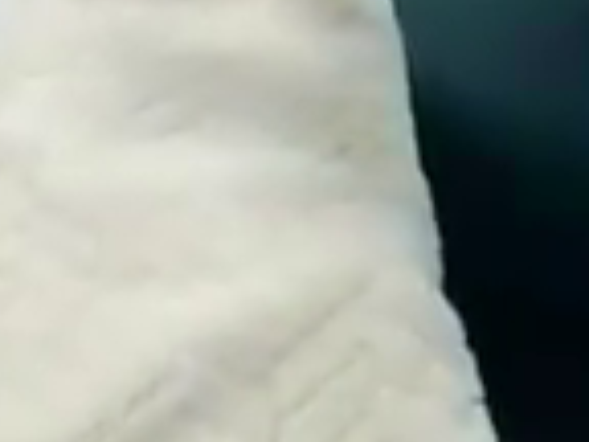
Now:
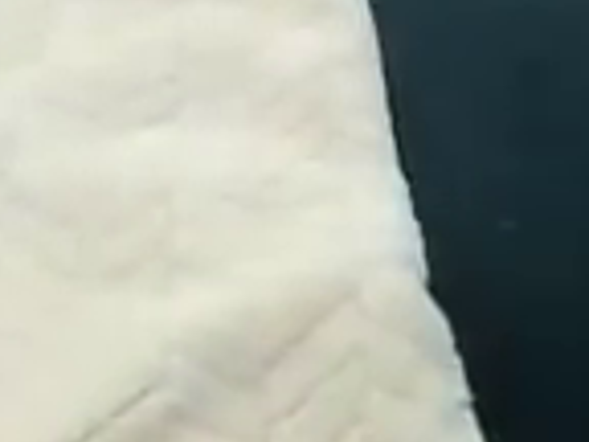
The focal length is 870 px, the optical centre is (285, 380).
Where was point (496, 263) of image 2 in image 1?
[522, 264]
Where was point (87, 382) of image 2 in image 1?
[103, 379]
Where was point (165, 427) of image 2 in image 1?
[176, 423]
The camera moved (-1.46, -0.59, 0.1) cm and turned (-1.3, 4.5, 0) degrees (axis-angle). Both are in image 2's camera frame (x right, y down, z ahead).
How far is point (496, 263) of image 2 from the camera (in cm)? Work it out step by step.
Same point in image 1: (522, 264)
Lens distortion: too large to triangulate
Depth ≈ 28.9 cm
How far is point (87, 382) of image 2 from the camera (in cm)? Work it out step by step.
Same point in image 1: (103, 379)
Lens distortion: small
With the camera's turn undone = (103, 379) rotated by (1.3, -4.5, 0) degrees = (30, 359)
Shift in x = 30 - 87 = -57 px
Pixels from centre = 30 - 285 = -255 px
Depth = (focal length × move right - pixels from centre × move ahead) / shift = (870 × (-1.46) - (-255) × 0.1) / (-57) = (-1270.2 - (-25.5)) / (-57) = -1244.7 / (-57) = 21.8 cm
